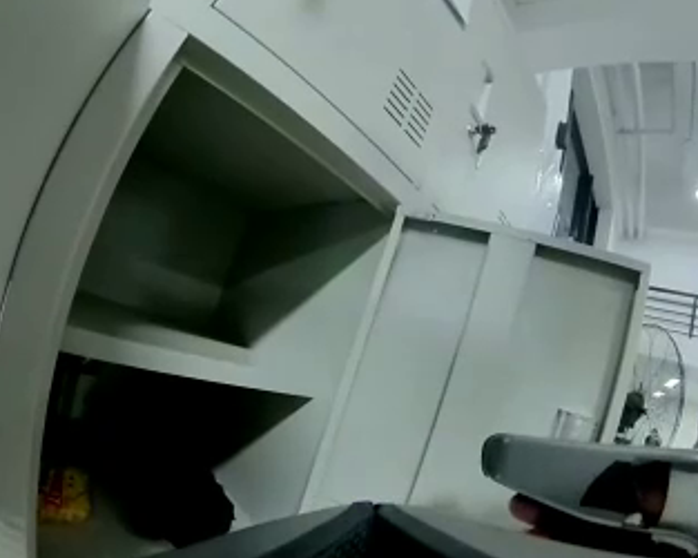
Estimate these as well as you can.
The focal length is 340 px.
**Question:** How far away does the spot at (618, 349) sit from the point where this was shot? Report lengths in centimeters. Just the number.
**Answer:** 24.1

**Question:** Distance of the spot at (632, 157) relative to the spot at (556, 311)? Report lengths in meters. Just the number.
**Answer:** 5.232

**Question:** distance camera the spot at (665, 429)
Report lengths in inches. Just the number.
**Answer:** 134.2

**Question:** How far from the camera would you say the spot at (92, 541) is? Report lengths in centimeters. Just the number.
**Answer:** 21.1

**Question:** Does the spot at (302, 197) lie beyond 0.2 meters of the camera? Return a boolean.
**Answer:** True

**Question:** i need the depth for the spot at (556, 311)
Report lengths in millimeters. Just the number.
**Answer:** 272

